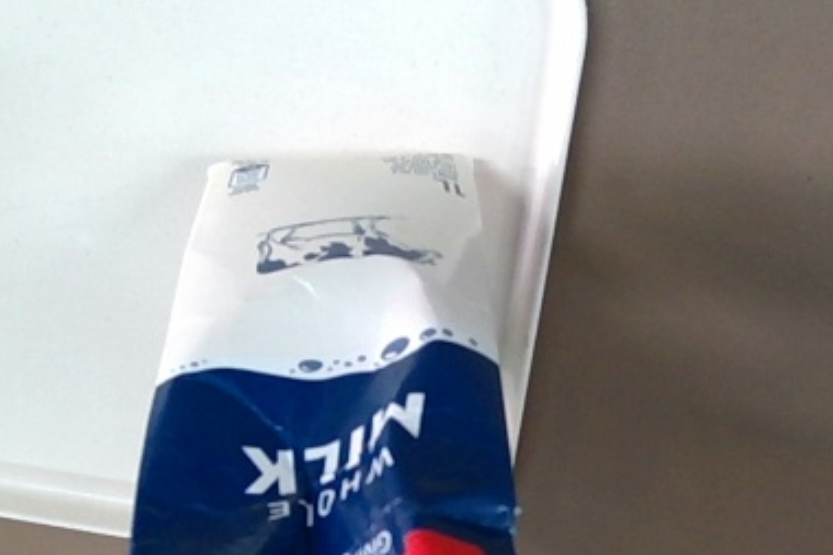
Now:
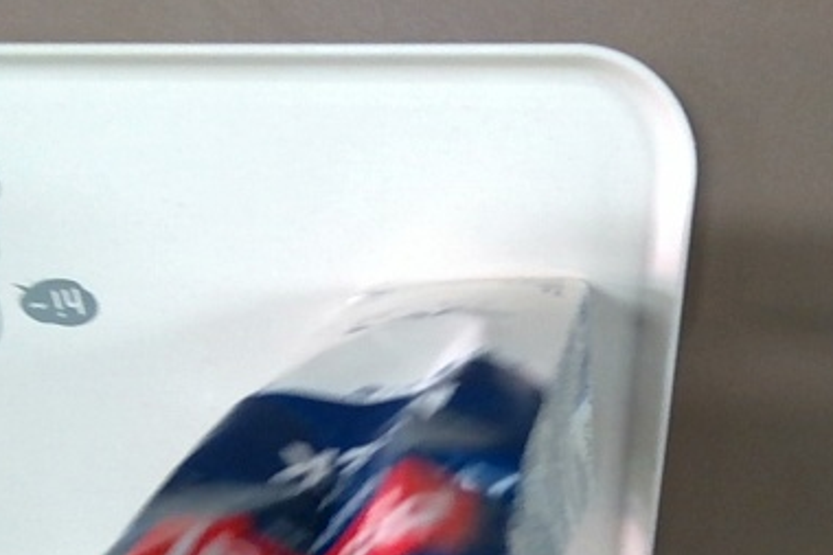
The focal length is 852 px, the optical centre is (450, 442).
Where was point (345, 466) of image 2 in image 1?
moved
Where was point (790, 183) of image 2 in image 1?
[682, 67]
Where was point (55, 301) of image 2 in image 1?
out of view
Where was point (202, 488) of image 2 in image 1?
moved
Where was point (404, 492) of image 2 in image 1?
moved
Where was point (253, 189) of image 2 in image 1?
[133, 17]
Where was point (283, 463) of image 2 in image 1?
moved
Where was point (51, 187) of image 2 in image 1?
out of view
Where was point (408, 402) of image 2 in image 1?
moved
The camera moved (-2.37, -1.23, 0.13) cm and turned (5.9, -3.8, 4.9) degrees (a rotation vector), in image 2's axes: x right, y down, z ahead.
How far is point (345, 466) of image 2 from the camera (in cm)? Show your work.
Match in image 1: it moved, so can't triangulate
Depth by eye: about 12.5 cm
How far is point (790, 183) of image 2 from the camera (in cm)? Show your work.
Match in image 1: (682, 67)
Lens distortion: small
Corrected for the turn = (682, 67) rotated by (-5.9, 3.8, -4.9) degrees = (704, 141)
Disparity in x = 704 - 790 = -86 px
Pixels from centre = 704 - 450 = 254 px
Depth = (focal length * move right - pixels from centre * move ahead) / disparity = (852 * (-2.37) - 254 * 0.13) / (-86) = (-2019.24 - 33.02) / (-86) = -2052.26 / (-86) = 23.9 cm
